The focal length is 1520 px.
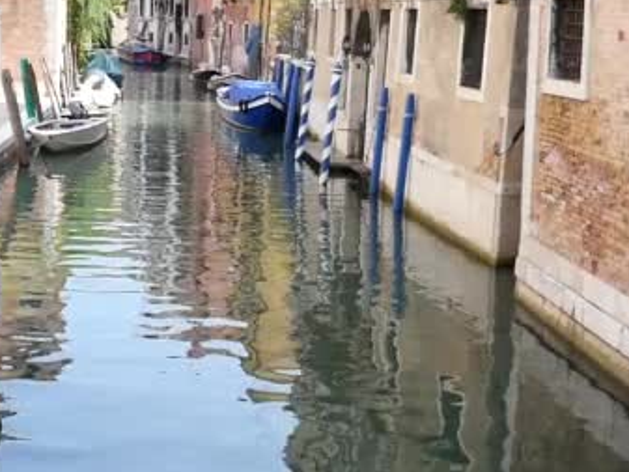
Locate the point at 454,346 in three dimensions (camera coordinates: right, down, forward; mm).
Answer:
(1034, 814, 11267)

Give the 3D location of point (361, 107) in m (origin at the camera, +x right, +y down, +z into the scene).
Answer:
(0.70, -1.92, 22.66)

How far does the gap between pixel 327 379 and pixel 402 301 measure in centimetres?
289

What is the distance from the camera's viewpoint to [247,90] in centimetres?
3015

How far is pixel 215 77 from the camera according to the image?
140 feet

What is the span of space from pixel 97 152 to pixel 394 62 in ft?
22.1

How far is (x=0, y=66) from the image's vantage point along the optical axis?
31.1 meters

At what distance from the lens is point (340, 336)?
11.5 meters

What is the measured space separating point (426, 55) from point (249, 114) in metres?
11.8

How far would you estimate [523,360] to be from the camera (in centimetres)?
1077

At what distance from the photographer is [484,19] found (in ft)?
50.5

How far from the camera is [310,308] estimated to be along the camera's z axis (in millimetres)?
12429

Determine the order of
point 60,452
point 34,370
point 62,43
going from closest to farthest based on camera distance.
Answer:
point 60,452, point 34,370, point 62,43

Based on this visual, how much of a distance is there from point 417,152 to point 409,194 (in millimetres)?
588

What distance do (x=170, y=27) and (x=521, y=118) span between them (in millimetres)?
53473

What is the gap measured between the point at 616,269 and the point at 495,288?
9.98 ft

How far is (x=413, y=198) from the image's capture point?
1743 centimetres

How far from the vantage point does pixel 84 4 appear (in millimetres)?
39038

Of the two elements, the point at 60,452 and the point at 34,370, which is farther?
the point at 34,370

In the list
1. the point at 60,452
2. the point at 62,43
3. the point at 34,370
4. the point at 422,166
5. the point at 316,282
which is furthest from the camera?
the point at 62,43

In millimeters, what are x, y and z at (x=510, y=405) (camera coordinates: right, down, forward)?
(1234, 1070, 9620)

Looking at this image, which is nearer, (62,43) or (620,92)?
(620,92)

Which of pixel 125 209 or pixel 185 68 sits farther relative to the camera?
pixel 185 68
